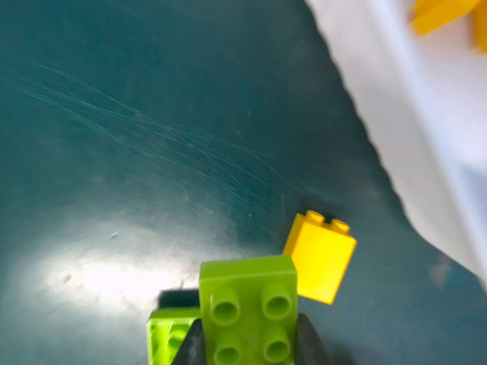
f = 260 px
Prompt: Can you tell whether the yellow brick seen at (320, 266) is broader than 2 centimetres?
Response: yes

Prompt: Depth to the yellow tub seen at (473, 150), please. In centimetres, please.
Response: 15.4 centimetres

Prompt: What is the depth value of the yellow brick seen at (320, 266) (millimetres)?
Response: 147 millimetres

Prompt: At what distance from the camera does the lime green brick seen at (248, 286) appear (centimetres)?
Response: 8.1 centimetres

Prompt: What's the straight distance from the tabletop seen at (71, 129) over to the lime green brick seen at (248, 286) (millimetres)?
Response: 124 millimetres

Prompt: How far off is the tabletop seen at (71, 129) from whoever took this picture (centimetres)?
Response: 13.9 centimetres

